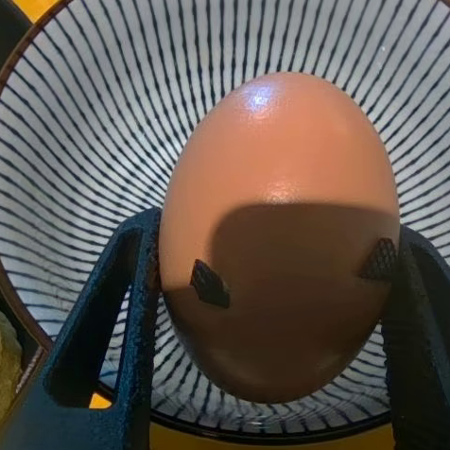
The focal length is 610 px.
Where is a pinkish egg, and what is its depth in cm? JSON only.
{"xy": [279, 209], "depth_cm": 9.4}
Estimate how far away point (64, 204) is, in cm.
14.4
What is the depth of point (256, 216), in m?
0.095
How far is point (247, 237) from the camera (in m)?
0.097
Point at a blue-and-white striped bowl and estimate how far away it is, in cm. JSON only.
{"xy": [77, 114], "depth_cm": 14.9}
